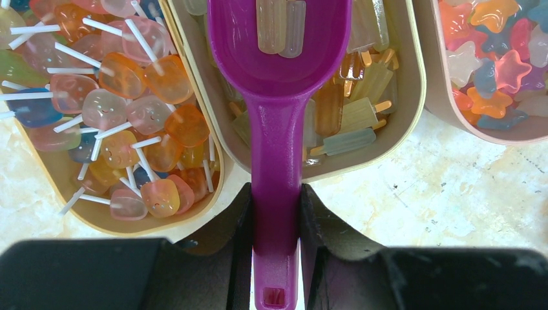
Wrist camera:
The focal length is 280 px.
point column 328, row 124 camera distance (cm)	14.8
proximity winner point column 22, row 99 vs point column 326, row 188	point column 22, row 99
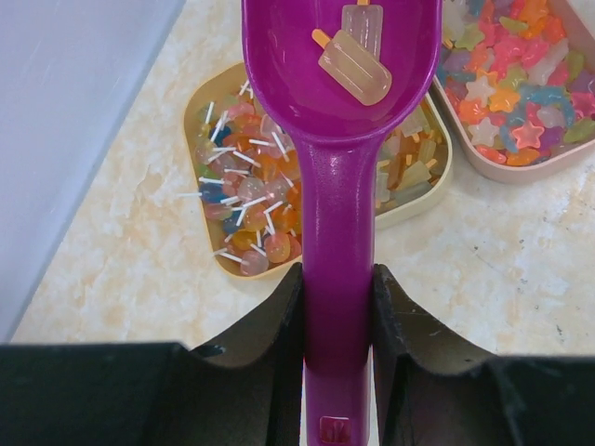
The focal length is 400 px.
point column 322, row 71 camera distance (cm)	11.8
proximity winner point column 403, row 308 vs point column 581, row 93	point column 403, row 308
